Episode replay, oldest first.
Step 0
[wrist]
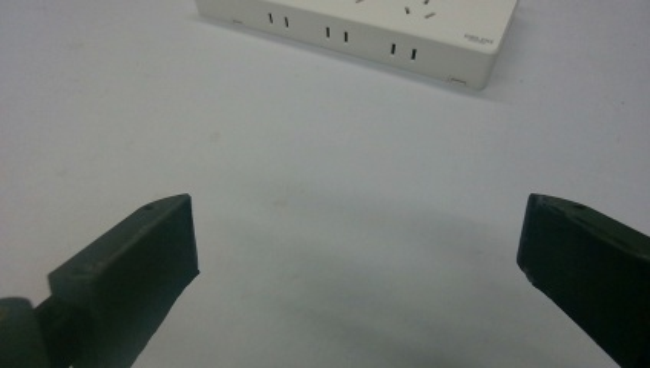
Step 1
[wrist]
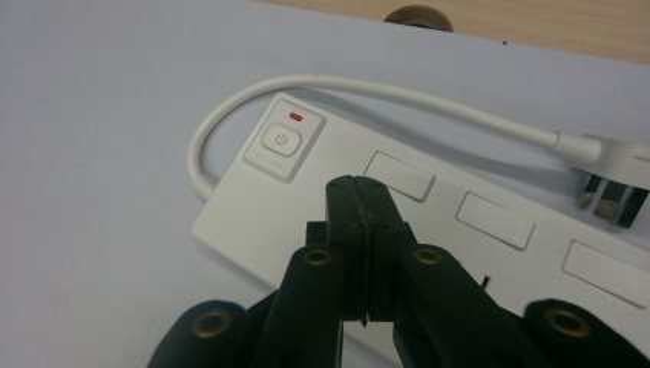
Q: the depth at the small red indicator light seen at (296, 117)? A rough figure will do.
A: 17 centimetres
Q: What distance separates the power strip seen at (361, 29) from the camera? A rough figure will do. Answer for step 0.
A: 20 centimetres
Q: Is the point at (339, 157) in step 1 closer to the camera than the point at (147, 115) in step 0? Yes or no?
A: yes
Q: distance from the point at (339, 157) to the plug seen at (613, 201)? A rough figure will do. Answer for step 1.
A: 12 centimetres
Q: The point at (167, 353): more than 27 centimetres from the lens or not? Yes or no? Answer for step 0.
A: no
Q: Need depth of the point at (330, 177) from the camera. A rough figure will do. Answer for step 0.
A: 16 centimetres
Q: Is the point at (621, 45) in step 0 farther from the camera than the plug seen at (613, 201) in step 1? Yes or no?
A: yes
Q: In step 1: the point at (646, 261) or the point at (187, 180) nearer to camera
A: the point at (646, 261)
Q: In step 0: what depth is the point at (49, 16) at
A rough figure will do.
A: 28 centimetres
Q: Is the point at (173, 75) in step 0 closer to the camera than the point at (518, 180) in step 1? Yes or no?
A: no
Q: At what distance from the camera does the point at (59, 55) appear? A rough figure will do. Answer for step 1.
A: 24 centimetres
